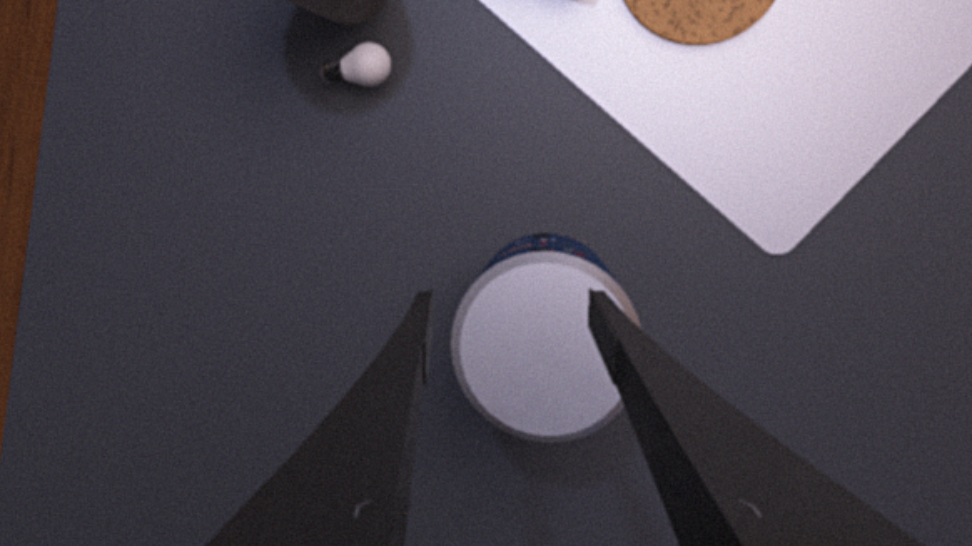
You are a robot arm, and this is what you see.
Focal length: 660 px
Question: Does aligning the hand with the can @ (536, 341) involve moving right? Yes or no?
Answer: yes

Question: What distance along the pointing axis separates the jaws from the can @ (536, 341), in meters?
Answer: 0.090 meters

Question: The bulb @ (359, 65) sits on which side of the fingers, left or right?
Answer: left

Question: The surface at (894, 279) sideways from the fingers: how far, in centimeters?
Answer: right 20.9 centimeters

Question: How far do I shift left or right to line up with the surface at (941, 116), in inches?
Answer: right 9.1 inches

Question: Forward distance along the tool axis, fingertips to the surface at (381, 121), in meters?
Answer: 0.228 meters

